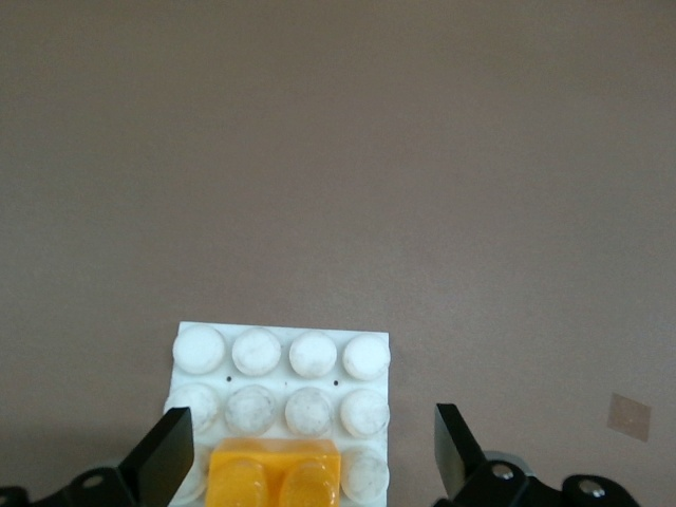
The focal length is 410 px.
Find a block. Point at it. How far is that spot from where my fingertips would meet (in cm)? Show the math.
Where the fingertips would meet: pixel (315, 412), depth ≈ 16.4 cm
Block: pixel (274, 475), depth ≈ 18.7 cm
Ahead = object depth − fingertip depth = 18.7 − 16.4 = 2.3 cm
Right of the fingertips ≈ -2.1 cm
Down from the fingertips ≈ 3.8 cm
Straight-line distance = √(ahead² + right² + down²) = √(2.3² + (-2.1)² + 3.8²) = 4.9 cm
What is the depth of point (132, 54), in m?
0.288
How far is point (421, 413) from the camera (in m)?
0.244
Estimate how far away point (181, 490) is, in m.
0.206
